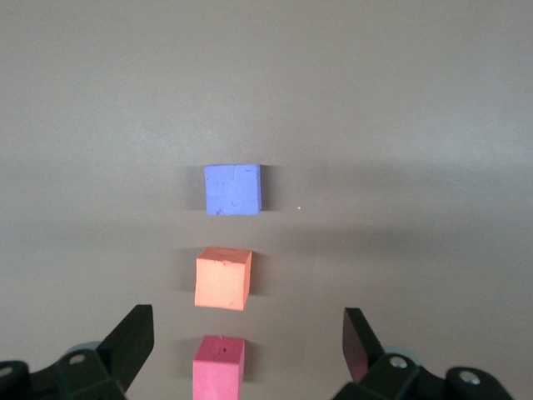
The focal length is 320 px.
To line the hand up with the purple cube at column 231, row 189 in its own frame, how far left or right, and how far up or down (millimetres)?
33 millimetres left, then 60 millimetres up.

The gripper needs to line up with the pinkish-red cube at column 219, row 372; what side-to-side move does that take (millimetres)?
54 millimetres left.

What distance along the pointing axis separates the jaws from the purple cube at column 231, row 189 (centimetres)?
Roughly 21.7 centimetres.

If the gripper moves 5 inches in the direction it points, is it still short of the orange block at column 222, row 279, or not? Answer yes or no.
Yes.

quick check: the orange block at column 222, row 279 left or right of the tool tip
Left.

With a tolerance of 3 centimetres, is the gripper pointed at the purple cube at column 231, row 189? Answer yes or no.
No.

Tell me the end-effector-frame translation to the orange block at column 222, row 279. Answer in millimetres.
46 millimetres left, then 49 millimetres down, then 222 millimetres forward.

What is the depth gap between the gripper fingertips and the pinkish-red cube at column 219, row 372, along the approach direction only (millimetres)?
Roughly 231 millimetres.

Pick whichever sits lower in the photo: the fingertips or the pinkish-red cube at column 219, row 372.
The pinkish-red cube at column 219, row 372.

